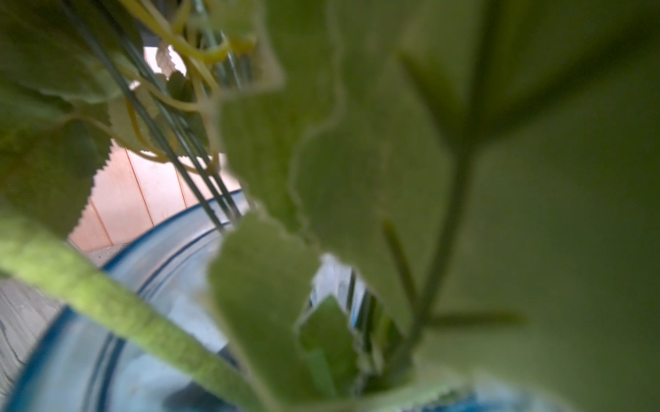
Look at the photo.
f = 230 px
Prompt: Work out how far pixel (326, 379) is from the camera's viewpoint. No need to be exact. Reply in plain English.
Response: It's about 7 centimetres away.

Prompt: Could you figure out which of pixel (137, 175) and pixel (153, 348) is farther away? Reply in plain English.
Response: Pixel (137, 175), I'd say.

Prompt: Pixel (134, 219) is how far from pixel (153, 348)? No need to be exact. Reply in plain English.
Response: I get 48 centimetres.

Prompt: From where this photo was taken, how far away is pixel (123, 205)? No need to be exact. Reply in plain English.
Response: Estimated at 42 centimetres.

